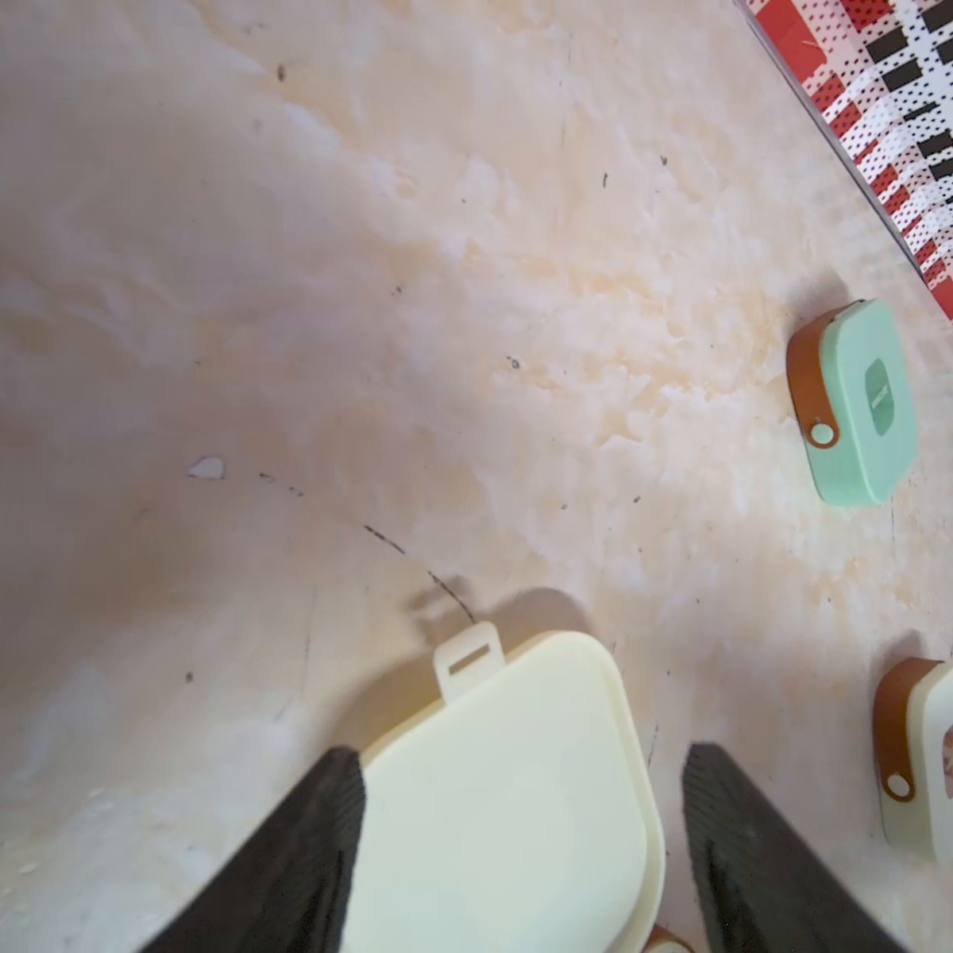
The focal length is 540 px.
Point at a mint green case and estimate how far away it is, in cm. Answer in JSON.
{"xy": [859, 468], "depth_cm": 29.9}
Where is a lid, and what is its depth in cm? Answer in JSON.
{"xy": [510, 839], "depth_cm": 16.4}
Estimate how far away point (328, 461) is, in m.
0.142
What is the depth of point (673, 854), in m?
0.215
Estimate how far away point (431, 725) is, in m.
0.147
